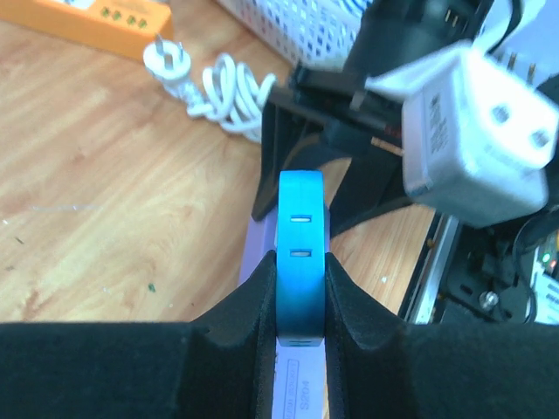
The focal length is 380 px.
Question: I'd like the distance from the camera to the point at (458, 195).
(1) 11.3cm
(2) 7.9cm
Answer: 1

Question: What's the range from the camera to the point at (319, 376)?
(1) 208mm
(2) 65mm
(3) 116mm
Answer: 1

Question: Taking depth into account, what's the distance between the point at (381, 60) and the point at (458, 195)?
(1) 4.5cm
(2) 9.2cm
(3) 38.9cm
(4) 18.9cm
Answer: 2

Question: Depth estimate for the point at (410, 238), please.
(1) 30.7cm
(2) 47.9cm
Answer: 1

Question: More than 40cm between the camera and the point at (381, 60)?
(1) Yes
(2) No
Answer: 2

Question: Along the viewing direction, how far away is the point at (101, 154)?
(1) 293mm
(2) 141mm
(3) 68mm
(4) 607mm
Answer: 1

